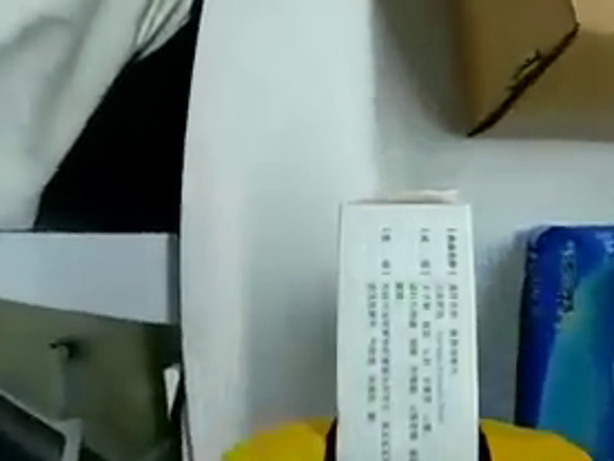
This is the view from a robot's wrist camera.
When the surface at (43, 165) and the surface at (601, 76) are compared by distance to the camera, the closer is the surface at (601, 76).
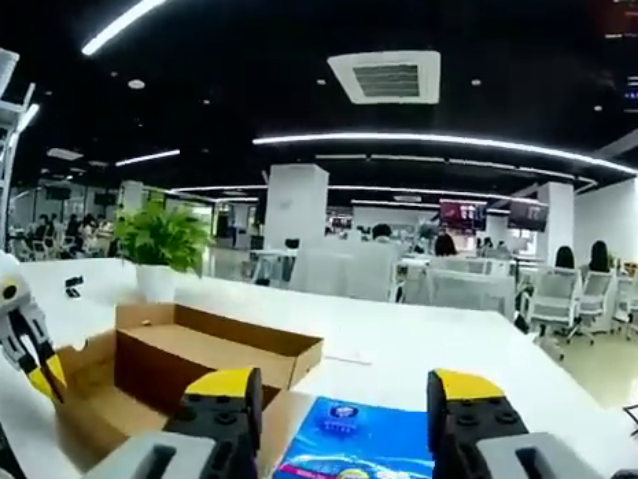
When the surface at (152, 54) and the surface at (192, 106) are compared by distance to the camera, the closer is the surface at (152, 54).
